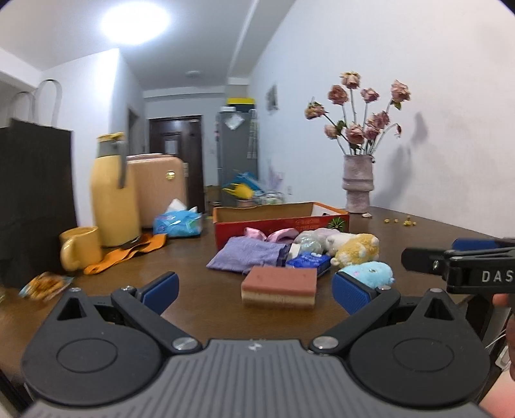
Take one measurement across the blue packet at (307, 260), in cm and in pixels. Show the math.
Actual size: about 6.5 cm
Edges: (295, 257), (330, 267)
Size in the image = sqrt((330 - 295)^2 + (267 - 257)^2) = 36 px
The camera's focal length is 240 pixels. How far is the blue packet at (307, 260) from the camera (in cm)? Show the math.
Distance = focal length * actual size / size in the image = 240 * 6.5 / 36 = 43.3 cm
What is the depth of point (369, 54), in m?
0.932
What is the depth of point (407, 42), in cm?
67.1
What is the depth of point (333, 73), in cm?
130.2
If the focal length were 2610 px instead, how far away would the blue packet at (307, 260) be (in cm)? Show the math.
Distance = focal length * actual size / size in the image = 2610 * 6.5 / 36 = 471.2 cm
